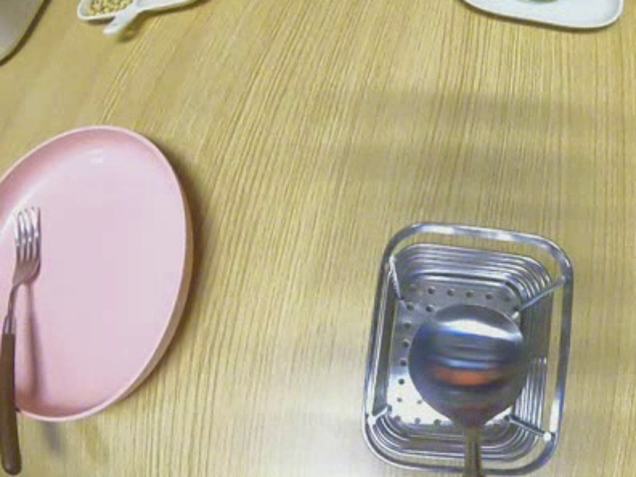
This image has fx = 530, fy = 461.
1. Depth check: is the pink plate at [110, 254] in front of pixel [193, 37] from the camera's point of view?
Yes.
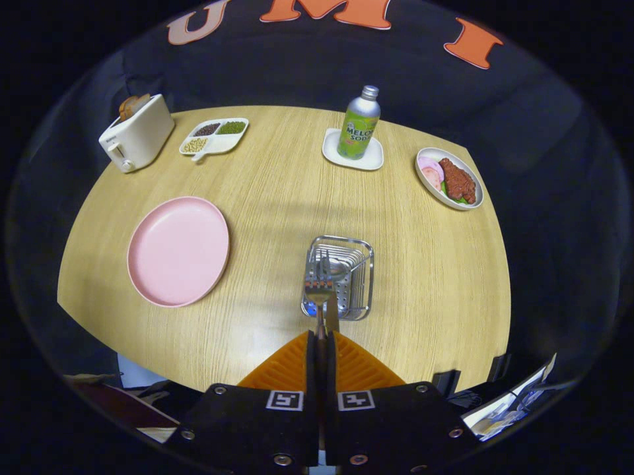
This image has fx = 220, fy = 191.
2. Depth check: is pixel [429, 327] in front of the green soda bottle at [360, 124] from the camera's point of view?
Yes.
